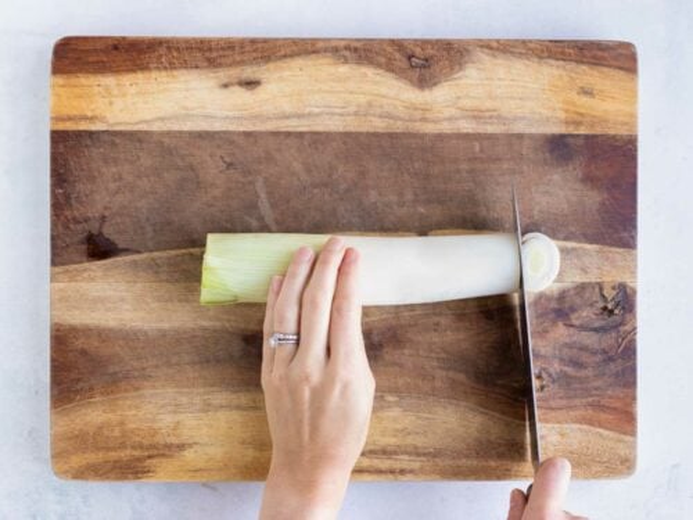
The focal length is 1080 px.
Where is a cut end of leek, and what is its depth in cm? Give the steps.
Pixel: (539, 261)
Opposite edges: (538, 233), (541, 290)
Size in the image = sqrt((541 - 538)**2 + (290 - 233)**2) = 57 px
Actual size ~ 3.7 cm
Distance from the camera = focal length * actual size / size in the image = 1080 * 3.7 / 57 = 70.1 cm
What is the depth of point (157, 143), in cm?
71.4
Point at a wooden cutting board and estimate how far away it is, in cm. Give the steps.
Pixel: (326, 179)
Opposite edges: (51, 250), (634, 241)
Size in the image = sqrt((634 - 51)**2 + (250 - 241)**2) = 583 px
Actual size ~ 38.7 cm
Distance from the camera = focal length * actual size / size in the image = 1080 * 38.7 / 583 = 71.7 cm
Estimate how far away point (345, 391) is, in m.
0.68
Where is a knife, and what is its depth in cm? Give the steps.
Pixel: (527, 350)
Opposite edges: (513, 186), (530, 491)
Size in the image = sqrt((530 - 513)**2 + (491 - 186)**2) = 305 px
Actual size ~ 19.7 cm
Distance from the camera = focal length * actual size / size in the image = 1080 * 19.7 / 305 = 69.8 cm
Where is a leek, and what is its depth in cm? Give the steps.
Pixel: (383, 266)
Opposite edges: (203, 266), (557, 264)
Size in the image = sqrt((557 - 203)**2 + (266 - 264)**2) = 354 px
Actual size ~ 22.9 cm
Distance from the camera = focal length * actual size / size in the image = 1080 * 22.9 / 354 = 69.9 cm
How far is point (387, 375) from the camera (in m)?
0.72
